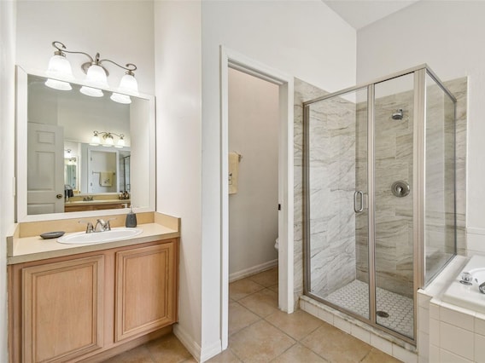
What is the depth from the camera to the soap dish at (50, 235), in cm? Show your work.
Edges: (39, 236), (64, 233)
Physical span parallel to the image plane ~ 17.0 cm
Span in pixels = sqrt((64 - 39)**2 + (236 - 233)**2) = 25 px
Focal length ~ 240 px
Depth = focal length * physical span / span in pixels = 240 * 17.0 / 25 = 163.2 cm
